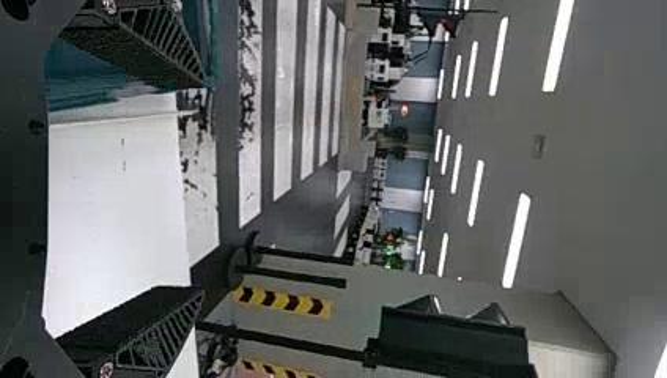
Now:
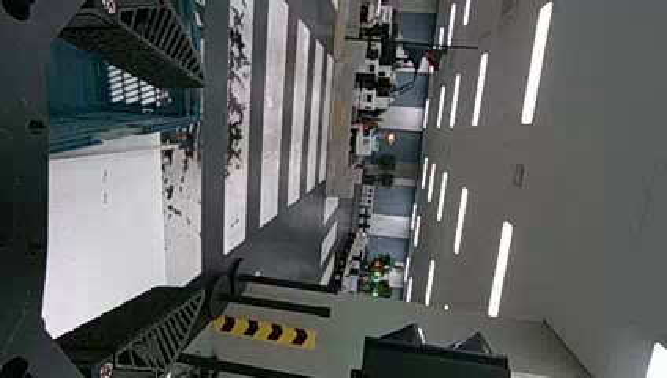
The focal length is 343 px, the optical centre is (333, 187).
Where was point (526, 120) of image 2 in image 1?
[548, 88]
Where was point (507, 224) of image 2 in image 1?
[524, 197]
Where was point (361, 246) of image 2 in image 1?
[373, 219]
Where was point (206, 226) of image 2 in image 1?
[222, 199]
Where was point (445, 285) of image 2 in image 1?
[459, 258]
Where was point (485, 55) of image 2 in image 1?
[505, 19]
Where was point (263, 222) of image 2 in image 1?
[277, 196]
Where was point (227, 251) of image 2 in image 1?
[243, 224]
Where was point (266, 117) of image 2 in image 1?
[278, 89]
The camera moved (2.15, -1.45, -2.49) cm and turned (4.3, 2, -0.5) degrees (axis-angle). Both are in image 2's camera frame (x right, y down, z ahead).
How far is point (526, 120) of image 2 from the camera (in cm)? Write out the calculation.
In image 1: (548, 88)
Lens distortion: small
With the camera's turn undone = (548, 88) rotated by (-4.3, -2, 0.5) degrees = (529, 119)
Shift in x = 529 - 526 = 3 px, too small to triangulate
Estimated depth ~ 379.7 cm
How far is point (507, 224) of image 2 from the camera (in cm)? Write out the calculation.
In image 1: (524, 197)
Lens distortion: small
With the camera's turn undone = (524, 197) rotated by (-4.3, -2, 0.5) degrees = (509, 224)
Shift in x = 509 - 507 = 2 px, too small to triangulate
Estimated depth ~ 401.5 cm
